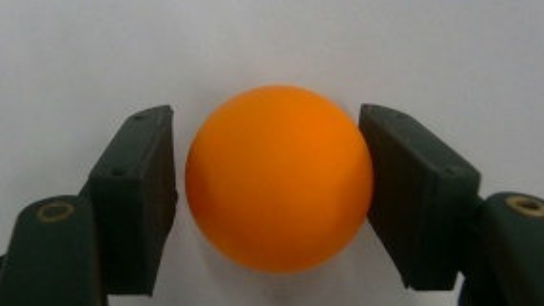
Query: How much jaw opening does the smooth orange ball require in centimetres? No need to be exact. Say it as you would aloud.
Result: four centimetres
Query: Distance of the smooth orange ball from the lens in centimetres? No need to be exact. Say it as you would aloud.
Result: eight centimetres
